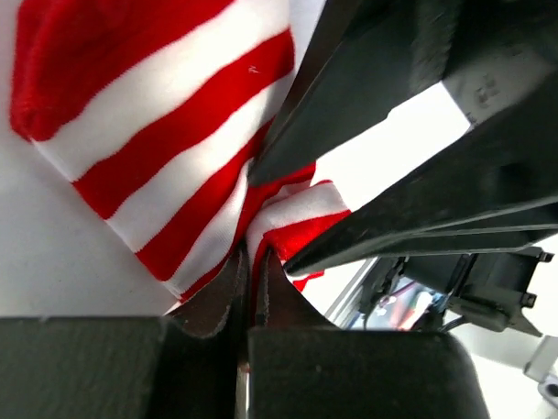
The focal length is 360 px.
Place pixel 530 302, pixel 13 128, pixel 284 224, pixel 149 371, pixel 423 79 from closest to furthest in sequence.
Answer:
1. pixel 149 371
2. pixel 13 128
3. pixel 423 79
4. pixel 284 224
5. pixel 530 302

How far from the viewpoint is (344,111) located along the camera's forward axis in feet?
0.387

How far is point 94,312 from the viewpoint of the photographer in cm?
10.8

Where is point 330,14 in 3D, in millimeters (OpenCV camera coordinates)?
(14, -51, 95)

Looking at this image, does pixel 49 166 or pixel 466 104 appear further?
pixel 466 104

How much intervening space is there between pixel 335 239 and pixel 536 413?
0.616 metres

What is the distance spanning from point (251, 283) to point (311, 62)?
0.218 ft

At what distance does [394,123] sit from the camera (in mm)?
261

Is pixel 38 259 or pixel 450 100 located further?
pixel 450 100

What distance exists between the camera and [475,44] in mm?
103

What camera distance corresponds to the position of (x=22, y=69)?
6.9 cm

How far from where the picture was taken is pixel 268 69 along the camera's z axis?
0.115 metres

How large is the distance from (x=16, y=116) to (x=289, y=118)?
0.071 m

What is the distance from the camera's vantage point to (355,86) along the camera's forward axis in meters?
0.108

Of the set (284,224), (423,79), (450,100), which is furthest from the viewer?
(450,100)

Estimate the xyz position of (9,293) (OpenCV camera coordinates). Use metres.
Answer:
(-0.065, 0.020, 0.084)

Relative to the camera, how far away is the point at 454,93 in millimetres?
129

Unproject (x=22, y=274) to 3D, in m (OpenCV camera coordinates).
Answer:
(-0.063, 0.016, 0.085)

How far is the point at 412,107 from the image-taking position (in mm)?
280

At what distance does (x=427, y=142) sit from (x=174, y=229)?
0.317 meters

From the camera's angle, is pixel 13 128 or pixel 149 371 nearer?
pixel 149 371

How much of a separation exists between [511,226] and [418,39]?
0.058 metres
